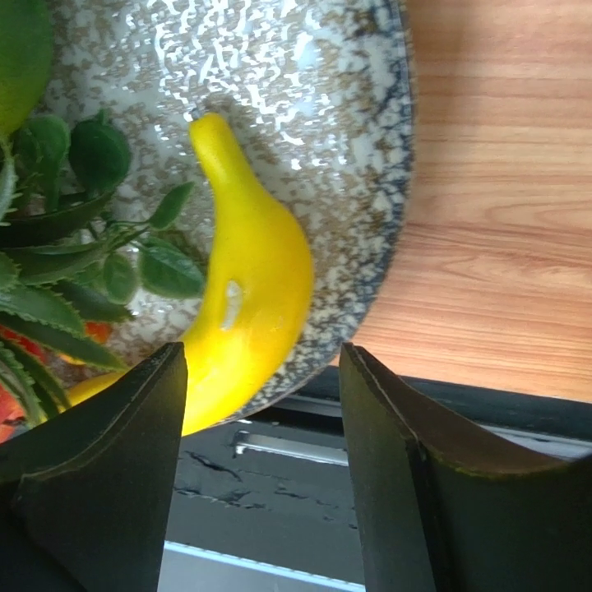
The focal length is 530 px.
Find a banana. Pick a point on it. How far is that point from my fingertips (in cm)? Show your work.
Where the fingertips would meet: at (260, 355), depth ~ 14.9 cm
Banana: at (242, 335), depth ~ 16.3 cm
Forward = object depth - fingertip depth = 16.3 - 14.9 = 1.4 cm
Right of the fingertips ~ -0.6 cm
Down from the fingertips ~ -0.4 cm
Total distance = sqrt(forward**2 + right**2 + down**2) = sqrt(1.4**2 + (-0.6)**2 + (-0.4)**2) = 1.6 cm
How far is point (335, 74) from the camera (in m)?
0.145
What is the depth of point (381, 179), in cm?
15.1
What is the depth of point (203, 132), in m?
0.160
